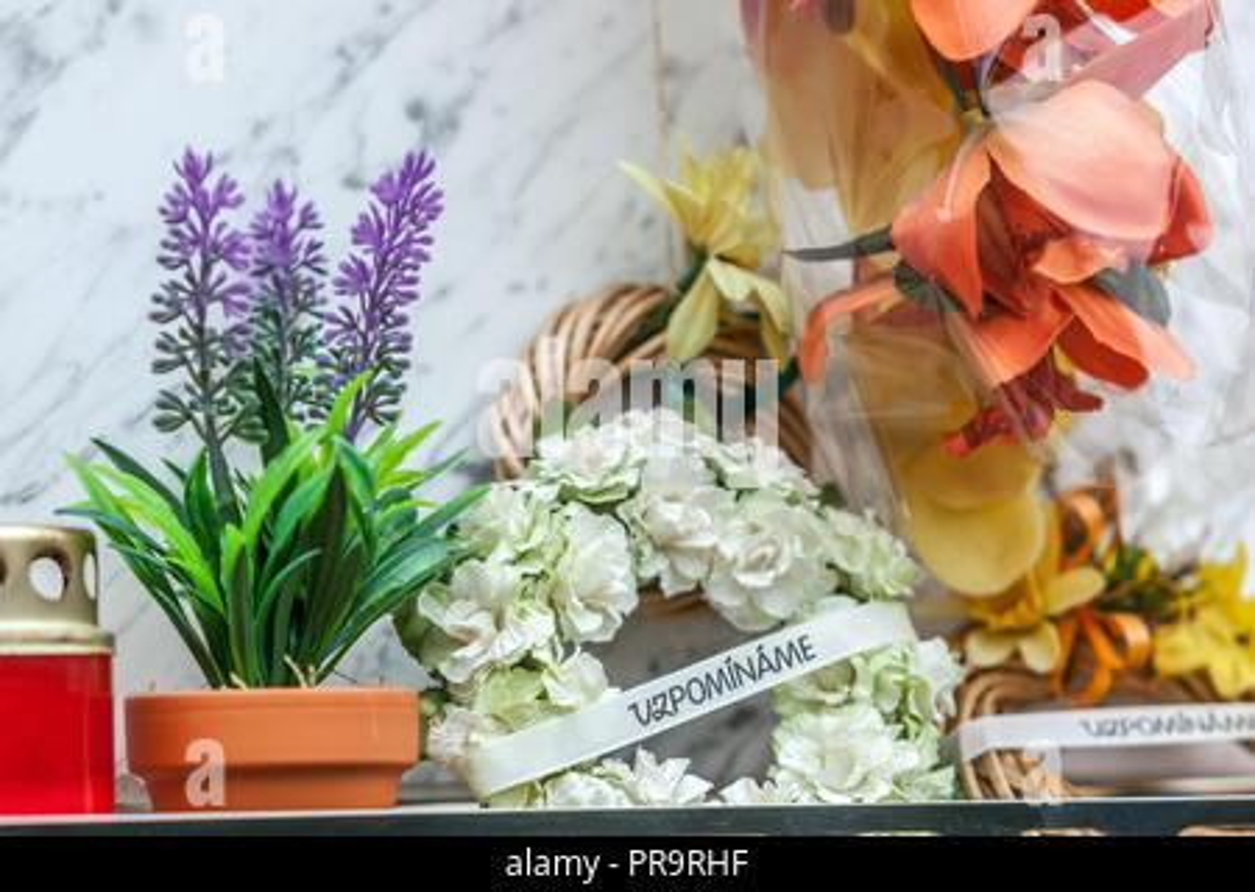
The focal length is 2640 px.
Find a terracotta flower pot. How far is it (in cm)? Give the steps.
Pixel: (271, 748)
Opposite edges: (126, 751), (416, 745)
Size in pixels = √((416 − 126)² + (751 − 745)²) = 290 px
Real size ≈ 9.5 cm
Distance = focal length × real size ÷ size in pixels = 2640 × 9.5 ÷ 290 = 86.5 cm
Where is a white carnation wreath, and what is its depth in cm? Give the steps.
Pixel: (676, 544)
Opposite edges: (453, 572), (955, 673)
Size in pixels = √((955 − 453)² + (673 − 572)²) = 512 px
Real size ≈ 18.3 cm
Distance = focal length × real size ÷ size in pixels = 2640 × 18.3 ÷ 512 = 94.4 cm
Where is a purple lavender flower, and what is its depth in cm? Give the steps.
Pixel: (202, 308)
Opposite edges: (191, 149), (221, 491)
Size in pixels = √((221 − 191)² + (491 − 149)²) = 343 px
Real size ≈ 12.2 cm
Distance = focal length × real size ÷ size in pixels = 2640 × 12.2 ÷ 343 = 93.9 cm
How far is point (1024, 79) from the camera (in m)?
0.91
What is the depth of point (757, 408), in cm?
101.3
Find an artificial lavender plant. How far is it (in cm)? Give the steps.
Pixel: (310, 469)
Opposite edges: (260, 687), (294, 190)
Size in pixels = √((294 − 260)² + (687 − 190)²) = 498 px
Real size ≈ 17.3 cm
Distance = focal length × real size ÷ size in pixels = 2640 × 17.3 ÷ 498 = 91.7 cm
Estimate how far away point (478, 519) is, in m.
0.94
